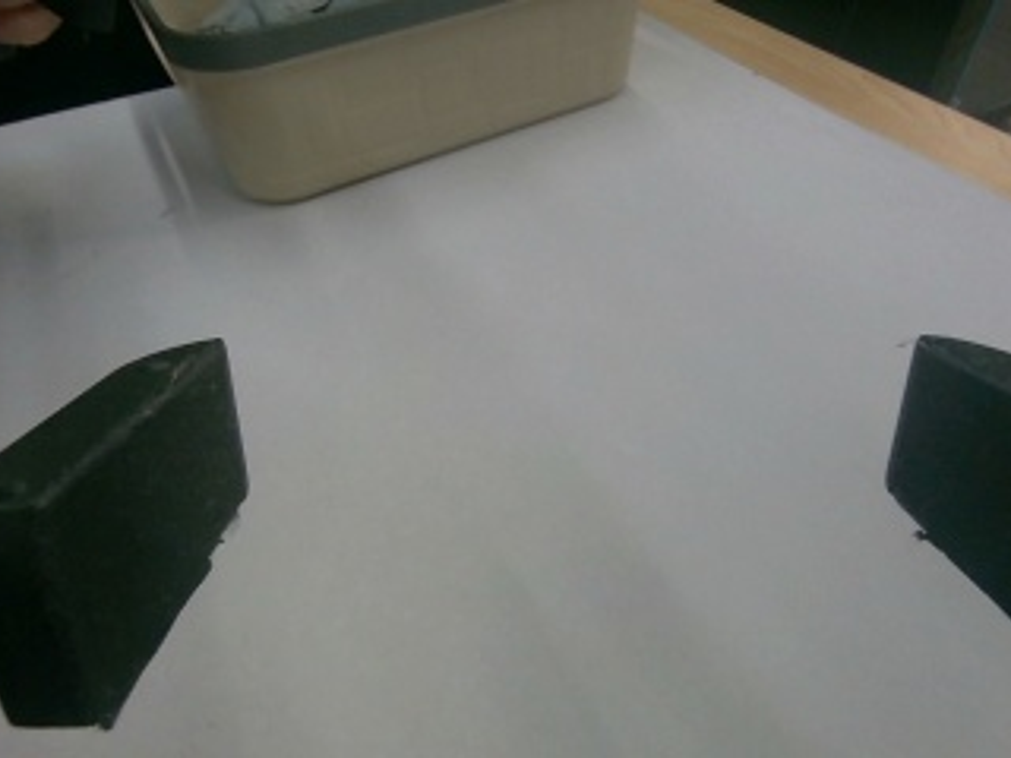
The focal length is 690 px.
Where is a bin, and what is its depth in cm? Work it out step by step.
Location: (399, 96)
Edge pixels: (191, 101), (595, 101)
Span in pixels = 595 - 191 = 404 px
True span ≈ 22.3 cm
Depth = focal length * true span / span in pixels = 690 * 22.3 / 404 = 38.1 cm
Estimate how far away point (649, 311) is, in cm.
29.7
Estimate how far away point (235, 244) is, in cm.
33.9
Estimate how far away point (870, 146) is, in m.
0.381
